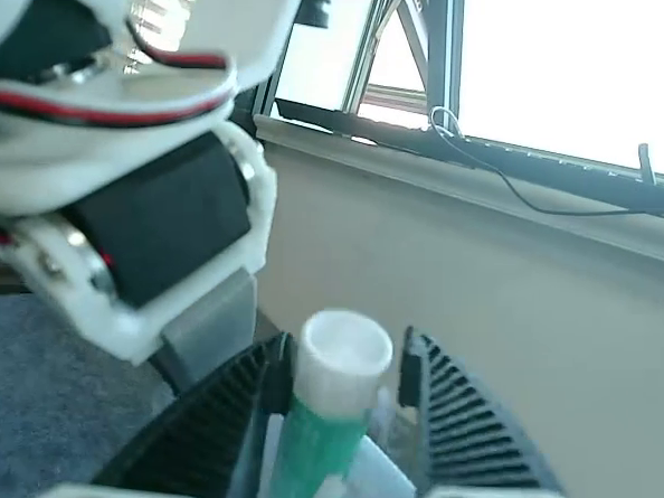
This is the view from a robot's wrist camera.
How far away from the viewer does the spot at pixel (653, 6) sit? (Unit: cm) Its depth is about 46.0 cm.
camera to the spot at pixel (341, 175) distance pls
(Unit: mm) It's 592 mm away.
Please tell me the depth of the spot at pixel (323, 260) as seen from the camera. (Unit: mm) It's roughly 613 mm from the lens.
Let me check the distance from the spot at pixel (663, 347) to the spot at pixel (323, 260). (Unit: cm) 35.5 cm
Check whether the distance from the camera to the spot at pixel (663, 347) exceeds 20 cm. yes
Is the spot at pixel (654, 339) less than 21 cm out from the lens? no
